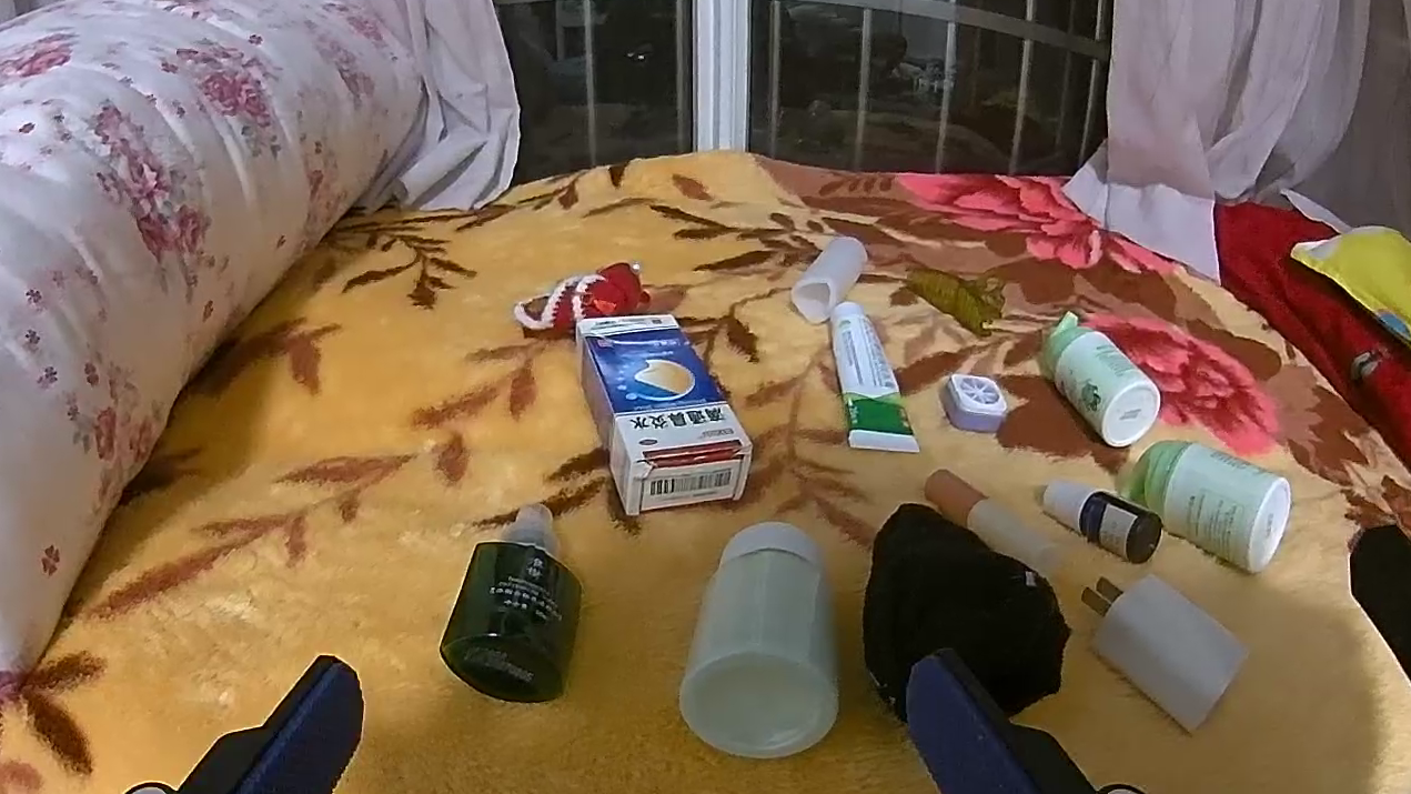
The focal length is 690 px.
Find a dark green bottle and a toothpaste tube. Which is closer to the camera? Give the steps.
Dark green bottle: pixel (514, 610), depth ≈ 18.8 cm
Toothpaste tube: pixel (867, 392), depth ≈ 33.8 cm
Comparison: 18.8 < 33.8
Closer to the camera: dark green bottle
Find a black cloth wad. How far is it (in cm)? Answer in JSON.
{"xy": [960, 610], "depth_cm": 15.2}
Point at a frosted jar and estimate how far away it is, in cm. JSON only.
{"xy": [761, 642], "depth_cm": 16.3}
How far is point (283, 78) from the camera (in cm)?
35.1
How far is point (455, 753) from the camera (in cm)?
17.4
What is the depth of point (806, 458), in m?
0.316
